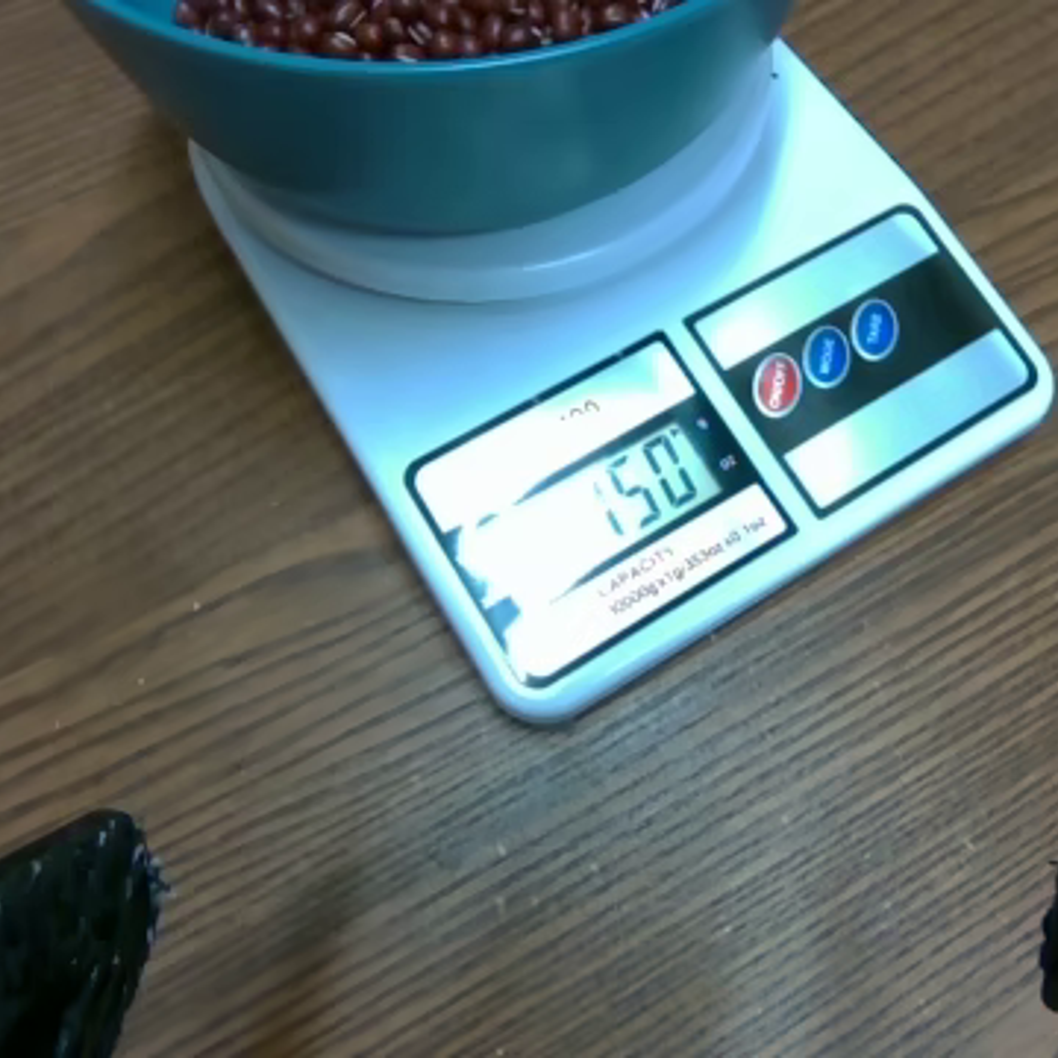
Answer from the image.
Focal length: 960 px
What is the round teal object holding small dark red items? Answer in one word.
Bowl
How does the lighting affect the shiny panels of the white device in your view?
Bright glare washes out parts of them.
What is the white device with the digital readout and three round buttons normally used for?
It is normally used for weighing things, such as food ingredients.
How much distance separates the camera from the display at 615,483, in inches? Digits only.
8.2
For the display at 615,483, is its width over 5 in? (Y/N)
N.
